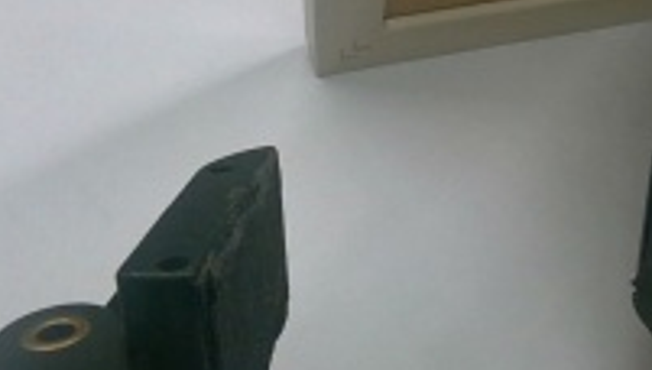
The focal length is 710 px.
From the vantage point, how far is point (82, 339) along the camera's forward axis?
77 millimetres

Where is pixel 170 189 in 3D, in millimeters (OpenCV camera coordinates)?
(-47, 2, 227)

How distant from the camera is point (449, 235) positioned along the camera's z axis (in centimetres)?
20.6

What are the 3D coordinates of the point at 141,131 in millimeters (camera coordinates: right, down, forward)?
(-60, -17, 245)

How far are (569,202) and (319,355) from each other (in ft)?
0.295

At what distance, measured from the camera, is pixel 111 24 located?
0.932 ft

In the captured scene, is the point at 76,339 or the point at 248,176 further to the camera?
the point at 248,176

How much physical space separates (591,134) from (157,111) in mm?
147

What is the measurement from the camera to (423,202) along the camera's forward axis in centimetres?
21.5

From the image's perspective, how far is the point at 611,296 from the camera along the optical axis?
188mm

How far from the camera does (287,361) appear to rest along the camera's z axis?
18.5cm

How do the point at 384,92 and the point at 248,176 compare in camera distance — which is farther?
the point at 384,92

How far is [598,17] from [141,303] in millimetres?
230

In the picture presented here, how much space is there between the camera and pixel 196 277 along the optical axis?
78 millimetres

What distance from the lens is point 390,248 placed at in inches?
8.08

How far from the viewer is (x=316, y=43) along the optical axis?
0.241 m

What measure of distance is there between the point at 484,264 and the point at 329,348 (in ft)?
0.167

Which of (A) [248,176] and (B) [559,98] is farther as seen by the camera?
(B) [559,98]

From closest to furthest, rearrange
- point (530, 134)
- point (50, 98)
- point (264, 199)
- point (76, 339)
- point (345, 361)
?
point (76, 339), point (264, 199), point (345, 361), point (530, 134), point (50, 98)

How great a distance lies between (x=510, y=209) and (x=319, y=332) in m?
0.070

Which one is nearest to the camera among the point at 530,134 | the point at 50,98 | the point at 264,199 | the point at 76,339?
the point at 76,339

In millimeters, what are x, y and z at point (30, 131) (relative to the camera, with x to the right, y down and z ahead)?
(-96, -17, 248)

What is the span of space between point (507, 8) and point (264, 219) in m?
0.177
